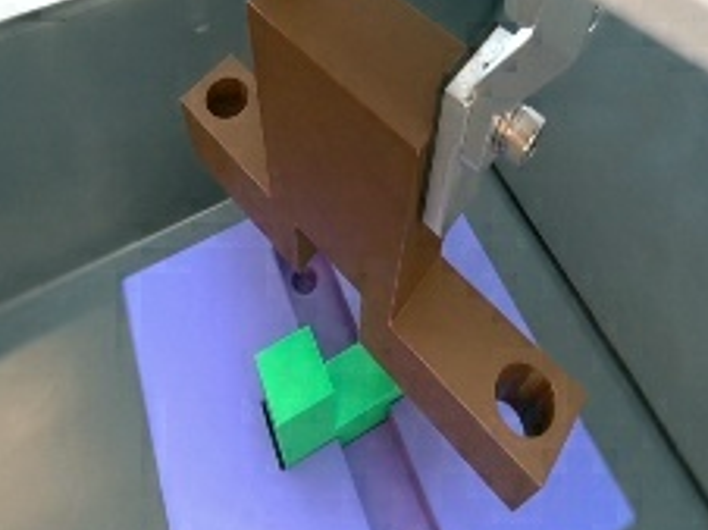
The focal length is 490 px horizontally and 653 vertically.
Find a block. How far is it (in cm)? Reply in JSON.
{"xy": [299, 387], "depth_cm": 23.6}
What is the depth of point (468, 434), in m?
0.16
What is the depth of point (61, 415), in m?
0.34
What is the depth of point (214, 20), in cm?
34.9
